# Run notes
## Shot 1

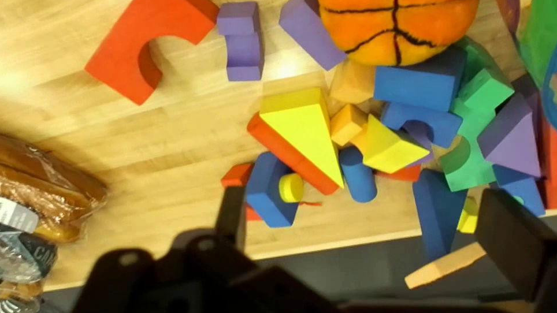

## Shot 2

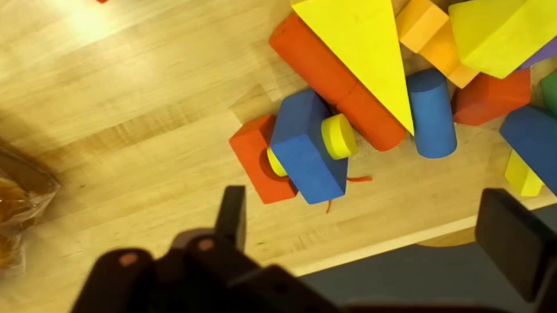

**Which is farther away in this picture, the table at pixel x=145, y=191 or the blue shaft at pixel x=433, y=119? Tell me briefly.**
Looks like the table.

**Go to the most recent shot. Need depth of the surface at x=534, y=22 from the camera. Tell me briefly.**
28.1cm from the camera.

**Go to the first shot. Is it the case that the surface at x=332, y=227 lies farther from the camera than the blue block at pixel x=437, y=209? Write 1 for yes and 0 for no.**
1

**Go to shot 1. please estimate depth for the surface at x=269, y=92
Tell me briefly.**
Its depth is about 52.5cm.

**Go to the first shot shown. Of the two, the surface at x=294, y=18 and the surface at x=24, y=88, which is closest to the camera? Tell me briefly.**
The surface at x=294, y=18 is closer.

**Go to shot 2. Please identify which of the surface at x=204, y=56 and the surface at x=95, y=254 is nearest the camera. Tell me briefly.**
The surface at x=204, y=56, I think.

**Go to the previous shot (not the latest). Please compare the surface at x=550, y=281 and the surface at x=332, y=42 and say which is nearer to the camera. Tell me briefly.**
The surface at x=550, y=281 sits closer.

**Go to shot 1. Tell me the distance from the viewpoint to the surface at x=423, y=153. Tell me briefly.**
I'd estimate 44.1cm.

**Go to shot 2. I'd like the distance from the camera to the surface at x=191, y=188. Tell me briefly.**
About 48.0cm from the camera.

